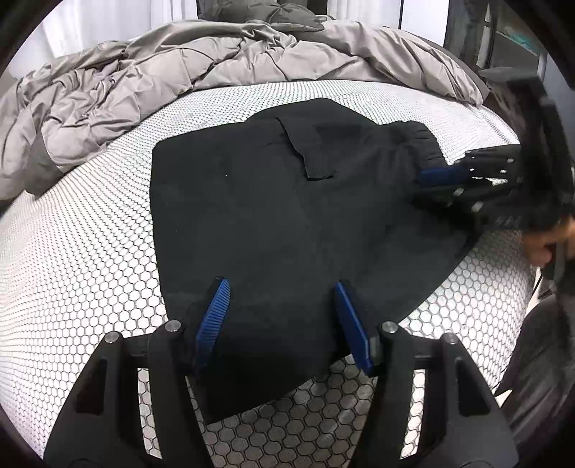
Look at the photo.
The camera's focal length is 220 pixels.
The 3D distance between pixel (274, 283) and pixel (381, 116) comes to 0.35 metres.
Pixel (448, 295) and pixel (295, 219) are 0.13 metres apart.
The distance of pixel (386, 239) from pixel (415, 207) is about 0.05 metres.
Of pixel (295, 219) and pixel (274, 283), the one in front from the camera's view is pixel (274, 283).
